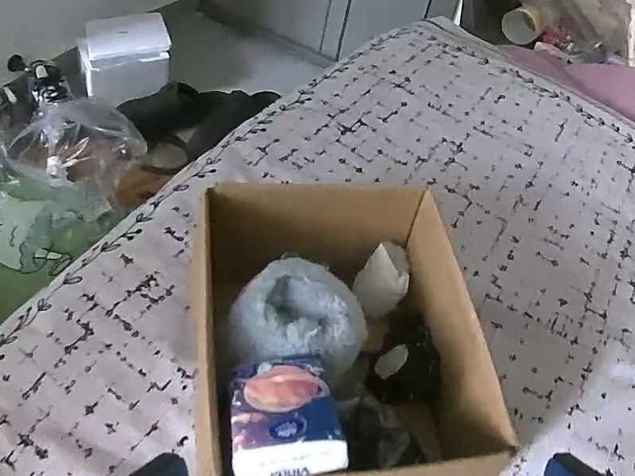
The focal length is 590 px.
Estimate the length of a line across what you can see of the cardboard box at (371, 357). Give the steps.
Real size ~ 15.9 cm
Edges: (198, 360), (489, 355)
Apparent size = sqrt((489 - 198)**2 + (360 - 355)**2) = 291 px
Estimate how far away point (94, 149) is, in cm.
107.1
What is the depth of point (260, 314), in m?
0.323
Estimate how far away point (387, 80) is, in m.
0.631
